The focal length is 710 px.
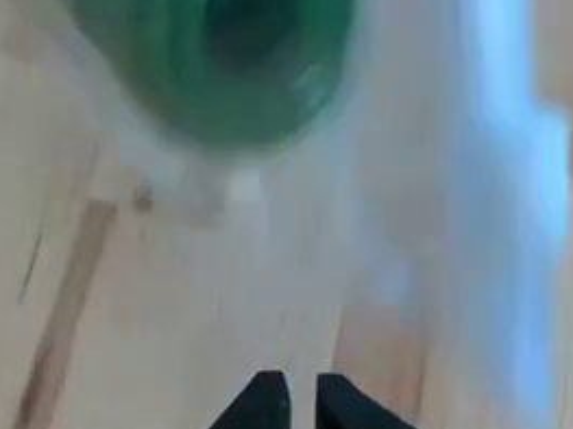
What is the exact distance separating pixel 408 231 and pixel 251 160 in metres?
0.06

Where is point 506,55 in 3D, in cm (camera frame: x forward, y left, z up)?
(27.1, -8.0, 5.8)

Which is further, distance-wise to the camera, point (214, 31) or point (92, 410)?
point (214, 31)

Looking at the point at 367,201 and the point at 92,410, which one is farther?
the point at 367,201

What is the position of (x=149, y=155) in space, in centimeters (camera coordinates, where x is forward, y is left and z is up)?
(22.9, 4.5, 1.9)

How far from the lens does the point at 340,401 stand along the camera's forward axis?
0.09 m

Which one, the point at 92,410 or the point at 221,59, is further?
the point at 221,59

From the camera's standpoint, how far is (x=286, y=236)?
228mm

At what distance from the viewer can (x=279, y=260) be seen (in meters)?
0.22

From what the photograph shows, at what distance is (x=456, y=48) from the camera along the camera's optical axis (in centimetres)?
26.8

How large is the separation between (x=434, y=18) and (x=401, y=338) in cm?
12.2

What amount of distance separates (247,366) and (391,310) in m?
0.05

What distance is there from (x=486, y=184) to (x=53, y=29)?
0.515 ft

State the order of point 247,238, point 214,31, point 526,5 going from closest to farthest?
1. point 247,238
2. point 214,31
3. point 526,5

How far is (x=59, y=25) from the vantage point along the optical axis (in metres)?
0.24

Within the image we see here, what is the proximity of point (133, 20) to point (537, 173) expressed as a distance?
0.491ft

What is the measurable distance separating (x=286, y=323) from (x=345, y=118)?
0.249ft

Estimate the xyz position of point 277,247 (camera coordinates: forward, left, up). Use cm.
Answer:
(22.6, 0.3, -1.1)

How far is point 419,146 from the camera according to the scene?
0.818 ft

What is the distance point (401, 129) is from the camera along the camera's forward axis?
0.25 m

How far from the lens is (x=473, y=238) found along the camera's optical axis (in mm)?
240

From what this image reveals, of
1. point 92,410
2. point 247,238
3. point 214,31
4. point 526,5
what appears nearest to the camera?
point 92,410

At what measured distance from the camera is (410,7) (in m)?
0.27
